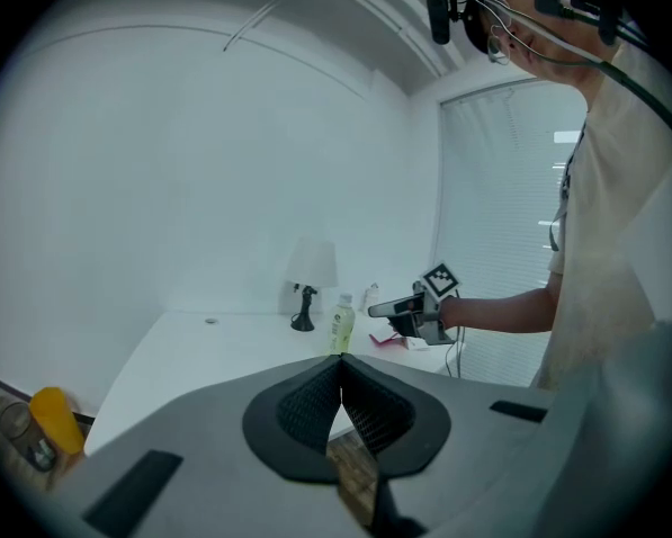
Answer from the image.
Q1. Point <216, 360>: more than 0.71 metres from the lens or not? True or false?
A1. False.

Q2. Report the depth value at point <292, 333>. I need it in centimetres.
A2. Approximately 62.6 centimetres.

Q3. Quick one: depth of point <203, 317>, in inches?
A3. Approximately 22.0 inches.

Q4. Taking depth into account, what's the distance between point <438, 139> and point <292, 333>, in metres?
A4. Approximately 1.462 metres.

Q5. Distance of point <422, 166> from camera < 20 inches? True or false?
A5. False.

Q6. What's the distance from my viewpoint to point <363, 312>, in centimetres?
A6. Approximately 101.0 centimetres.

